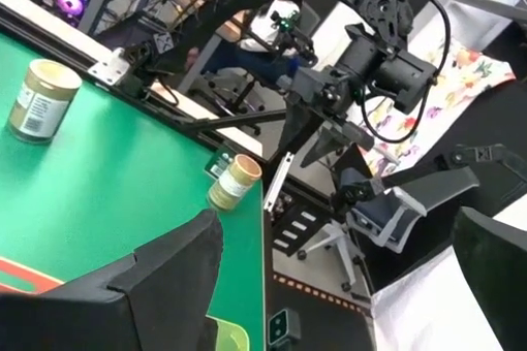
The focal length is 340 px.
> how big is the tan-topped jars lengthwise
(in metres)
0.118
